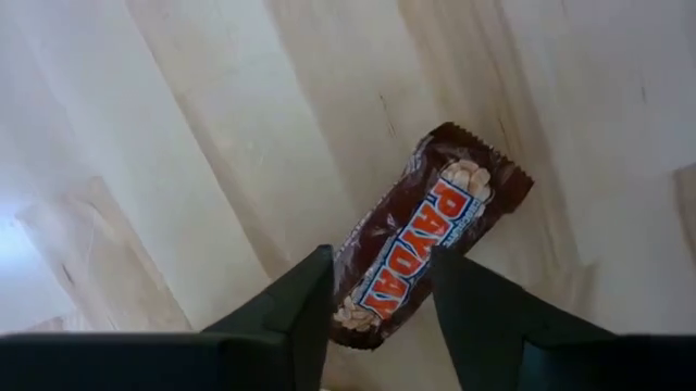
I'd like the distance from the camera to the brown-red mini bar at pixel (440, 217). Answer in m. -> About 0.120 meters
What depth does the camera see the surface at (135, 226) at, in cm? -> About 14.6 centimeters
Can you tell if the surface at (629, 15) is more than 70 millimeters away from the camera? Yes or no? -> Yes
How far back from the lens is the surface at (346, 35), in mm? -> About 126 millimeters
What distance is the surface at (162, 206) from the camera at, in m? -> About 0.143 meters
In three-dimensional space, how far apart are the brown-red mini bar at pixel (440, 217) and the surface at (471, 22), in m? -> About 0.070 meters
